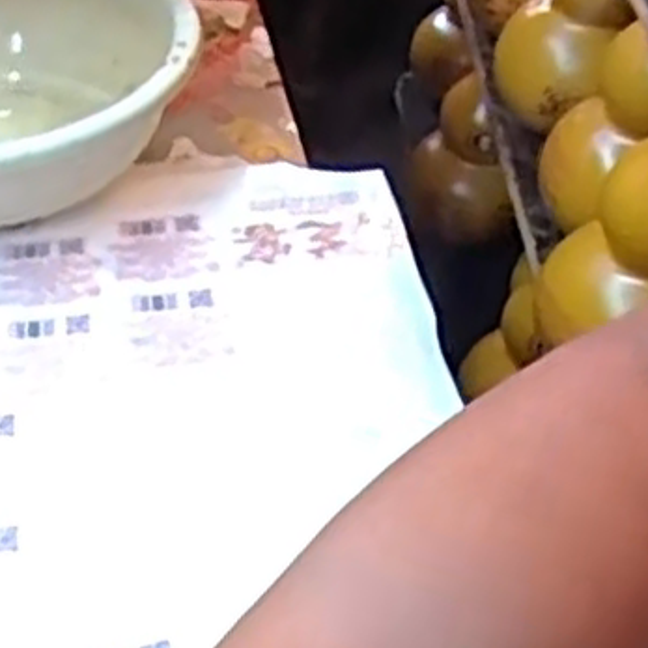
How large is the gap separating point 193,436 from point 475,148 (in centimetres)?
54.8

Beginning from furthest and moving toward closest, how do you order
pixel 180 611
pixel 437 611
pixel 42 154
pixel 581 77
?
pixel 581 77 → pixel 42 154 → pixel 180 611 → pixel 437 611

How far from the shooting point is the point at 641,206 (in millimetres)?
571

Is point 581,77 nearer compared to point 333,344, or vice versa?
point 333,344

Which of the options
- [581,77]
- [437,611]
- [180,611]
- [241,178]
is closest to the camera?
[437,611]

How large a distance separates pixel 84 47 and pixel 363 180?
161 mm

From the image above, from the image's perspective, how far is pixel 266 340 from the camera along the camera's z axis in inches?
19.55

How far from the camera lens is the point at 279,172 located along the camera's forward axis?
578 millimetres

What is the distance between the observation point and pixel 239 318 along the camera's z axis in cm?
50.6

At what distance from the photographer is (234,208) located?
22.03 inches

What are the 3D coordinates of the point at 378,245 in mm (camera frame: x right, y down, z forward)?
(23, -34, 541)

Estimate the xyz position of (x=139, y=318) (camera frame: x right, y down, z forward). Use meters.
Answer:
(-0.075, -0.002, 0.500)

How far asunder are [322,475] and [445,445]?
0.171m

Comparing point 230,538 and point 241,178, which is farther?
point 241,178

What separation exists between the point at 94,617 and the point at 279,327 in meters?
0.148

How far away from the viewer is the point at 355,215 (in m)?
0.550

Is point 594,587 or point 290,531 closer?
point 594,587

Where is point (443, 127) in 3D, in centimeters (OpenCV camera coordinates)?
(9.3, -15.4, 98.3)

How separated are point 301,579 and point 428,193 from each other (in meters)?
0.740

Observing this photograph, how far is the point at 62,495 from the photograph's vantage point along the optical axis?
1.430 feet

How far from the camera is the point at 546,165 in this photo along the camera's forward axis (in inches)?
29.46

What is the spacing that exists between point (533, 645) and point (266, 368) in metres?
0.237

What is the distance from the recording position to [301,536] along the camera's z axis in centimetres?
43.9
